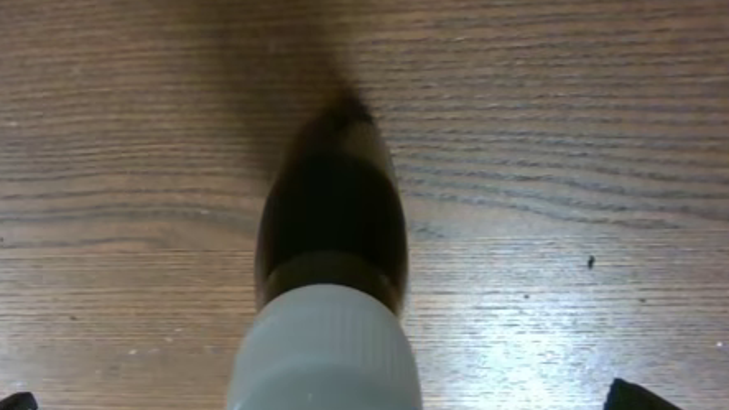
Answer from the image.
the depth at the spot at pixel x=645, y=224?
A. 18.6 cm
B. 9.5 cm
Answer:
A. 18.6 cm
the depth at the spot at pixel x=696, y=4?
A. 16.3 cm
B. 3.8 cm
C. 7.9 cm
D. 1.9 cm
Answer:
A. 16.3 cm
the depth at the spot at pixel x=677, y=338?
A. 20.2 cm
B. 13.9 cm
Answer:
A. 20.2 cm
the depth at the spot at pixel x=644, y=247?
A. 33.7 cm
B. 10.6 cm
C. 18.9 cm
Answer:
C. 18.9 cm
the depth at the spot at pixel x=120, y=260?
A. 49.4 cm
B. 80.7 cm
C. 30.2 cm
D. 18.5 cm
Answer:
D. 18.5 cm
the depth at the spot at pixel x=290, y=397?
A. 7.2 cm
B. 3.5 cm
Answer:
A. 7.2 cm
